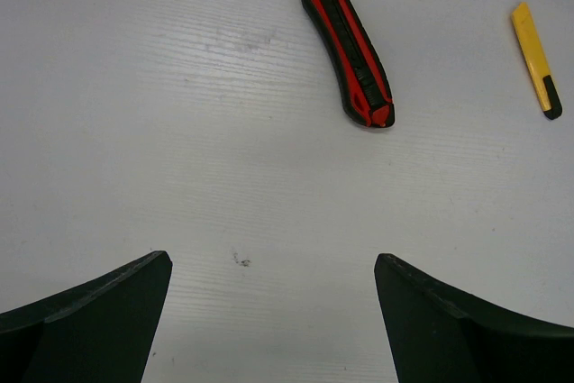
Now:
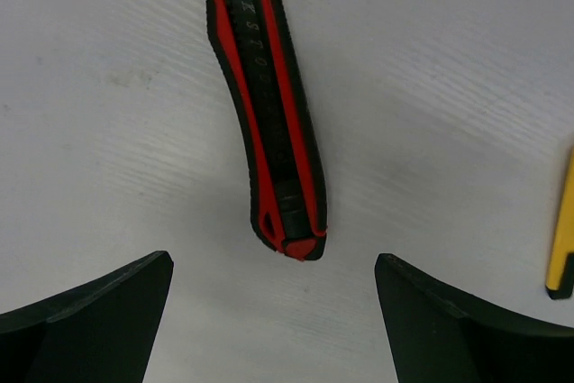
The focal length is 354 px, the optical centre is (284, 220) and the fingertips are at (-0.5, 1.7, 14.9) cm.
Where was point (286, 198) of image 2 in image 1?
[363, 77]
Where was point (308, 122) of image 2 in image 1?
[364, 32]
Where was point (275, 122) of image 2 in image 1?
[346, 39]
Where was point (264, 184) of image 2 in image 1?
[349, 73]
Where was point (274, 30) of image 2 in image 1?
out of view
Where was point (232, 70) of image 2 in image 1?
[317, 11]
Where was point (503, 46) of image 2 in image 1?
out of view
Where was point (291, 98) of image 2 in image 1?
[352, 20]
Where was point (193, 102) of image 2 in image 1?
[294, 47]
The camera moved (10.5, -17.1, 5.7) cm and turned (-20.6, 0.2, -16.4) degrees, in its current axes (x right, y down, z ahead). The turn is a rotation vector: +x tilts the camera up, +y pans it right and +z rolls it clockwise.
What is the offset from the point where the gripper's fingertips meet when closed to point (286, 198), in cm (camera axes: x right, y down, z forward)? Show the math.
In image 1: (363, 77)
Lens distortion: small
With the camera's turn undone = (363, 77) rotated by (20.6, -0.2, 16.4) degrees = (447, -64)
Disparity in y = -64 − 198 = -262 px
Pixels from centre = -64 − 220 = -284 px
Depth = (focal length × move down − pixels from centre × move ahead) / disparity = (354 × (-17.1) − (-284) × 5.7) / (-262) = (-6053.4 − (-1618.8)) / (-262) = -4434.6 / (-262) = 16.9 cm
Right of the camera = (x − centre x) × depth / focal length = (286 − 284) × 16.9 / 354 = 0.1 cm
Down from the camera = (y − centre y) × depth / focal length = (198 − 220) × 16.9 / 354 = -1.1 cm
From the fingertips = (right, down, depth) − fingertips = (0.1, -1.1, 16.9) − (-0.5, 1.7, 14.9) = (0.6, -2.8, 2.0) cm
If I closed now, would that point be between the fingertips? no
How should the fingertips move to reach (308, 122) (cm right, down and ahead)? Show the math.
In image 1: (364, 32)
Lens distortion: small
With the camera's turn undone = (364, 32) rotated by (20.6, -0.2, 16.4) degrees = (474, -132)
Disparity in y = -132 − 122 = -254 px
Pixels from centre = -132 − 220 = -352 px
Depth = (focal length × move down − pixels from centre × move ahead) / disparity = (354 × (-17.1) − (-352) × 5.7) / (-254) = (-6053.4 − (-2006.4)) / (-254) = -4047 / (-254) = 15.9 cm
Right of the camera = (x − centre x) × depth / focal length = (308 − 284) × 15.9 / 354 = 1.1 cm
Down from the camera = (y − centre y) × depth / focal length = (122 − 220) × 15.9 / 354 = -4.4 cm
From the fingertips = (right, down, depth) − fingertips = (1.1, -4.4, 15.9) − (-0.5, 1.7, 14.9) = (1.6, -6.1, 1.0) cm
If I closed now, would that point be between the fingertips? no
